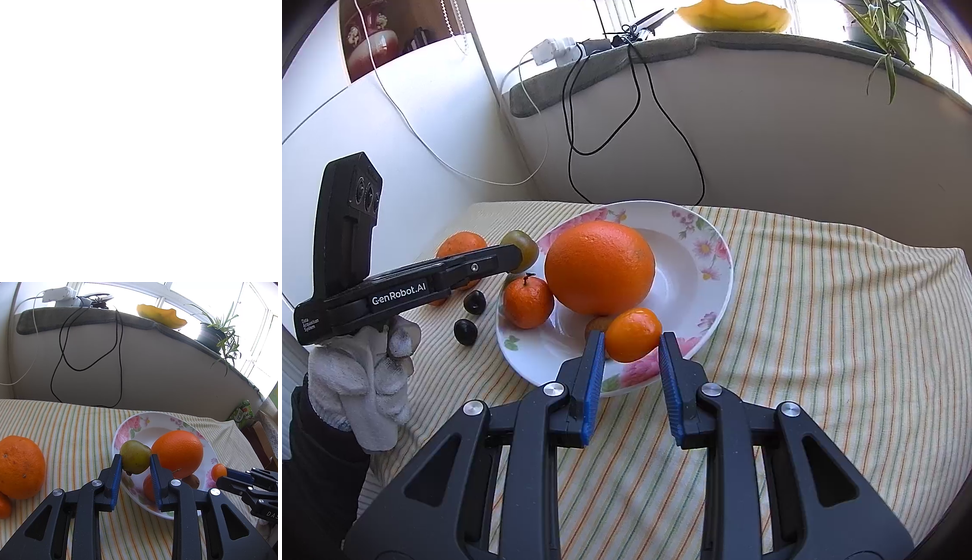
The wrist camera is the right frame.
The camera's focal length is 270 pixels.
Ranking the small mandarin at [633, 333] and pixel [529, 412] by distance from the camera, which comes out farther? The small mandarin at [633, 333] is farther.
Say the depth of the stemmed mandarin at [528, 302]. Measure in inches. Looks like 6.4 inches.
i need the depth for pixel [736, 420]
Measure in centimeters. Roughly 6.1 centimeters from the viewpoint.
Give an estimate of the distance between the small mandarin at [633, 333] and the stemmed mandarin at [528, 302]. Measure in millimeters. I'd say 83 millimeters.
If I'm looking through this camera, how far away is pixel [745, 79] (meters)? Looks like 0.271 meters.
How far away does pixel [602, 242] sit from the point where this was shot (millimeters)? Estimated at 153 millimeters.
